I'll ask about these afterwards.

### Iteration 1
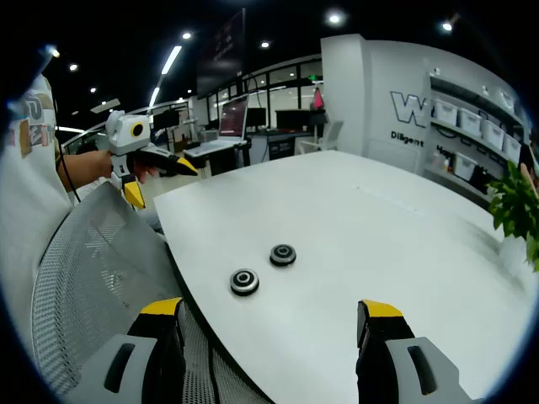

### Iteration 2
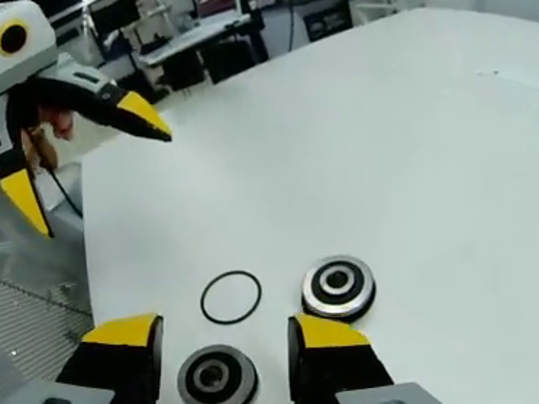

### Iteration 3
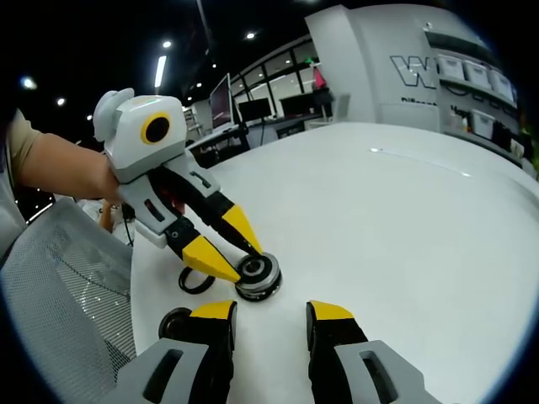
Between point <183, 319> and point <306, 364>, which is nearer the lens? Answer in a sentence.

Comparing how far point <306, 364> and point <183, 319> are from the camera, the nearer is point <306, 364>.

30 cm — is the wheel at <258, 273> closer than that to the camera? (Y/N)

Y

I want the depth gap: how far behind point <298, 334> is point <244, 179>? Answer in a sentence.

The difference in camera distance, point <244, 179> minus point <298, 334>, is 28.7 cm.

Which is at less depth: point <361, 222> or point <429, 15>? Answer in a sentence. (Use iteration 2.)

Of point <361, 222> and point <429, 15>, the shallower in depth is point <361, 222>.

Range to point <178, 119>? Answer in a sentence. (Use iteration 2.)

Relative to the camera, point <178, 119> sits at a depth of 50.2 cm.

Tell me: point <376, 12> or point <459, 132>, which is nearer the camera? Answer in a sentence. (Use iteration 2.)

When point <376, 12> and point <459, 132> are compared by distance to the camera, the closer is point <459, 132>.

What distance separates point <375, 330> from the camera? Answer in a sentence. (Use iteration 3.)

By my estimate, point <375, 330> is 9.0 cm from the camera.

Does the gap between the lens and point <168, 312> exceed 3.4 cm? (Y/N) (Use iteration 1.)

Y

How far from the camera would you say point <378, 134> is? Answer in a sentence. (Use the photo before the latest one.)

The z-distance from the camera to point <378, 134> is 31.3 cm.

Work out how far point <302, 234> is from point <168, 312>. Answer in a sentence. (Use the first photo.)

As the crow flies, point <302, 234> to point <168, 312> is 30.4 cm.

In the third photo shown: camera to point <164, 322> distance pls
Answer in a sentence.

Point <164, 322> lies at roughly 10.7 cm from the camera.

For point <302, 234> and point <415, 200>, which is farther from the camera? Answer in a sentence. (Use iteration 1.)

In terms of distance to the camera, between point <302, 234> and point <415, 200> the larger belongs to point <415, 200>.

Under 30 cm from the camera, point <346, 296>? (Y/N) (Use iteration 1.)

Y

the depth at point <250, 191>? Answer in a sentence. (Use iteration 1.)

The camera sees point <250, 191> at a depth of 54.8 cm.

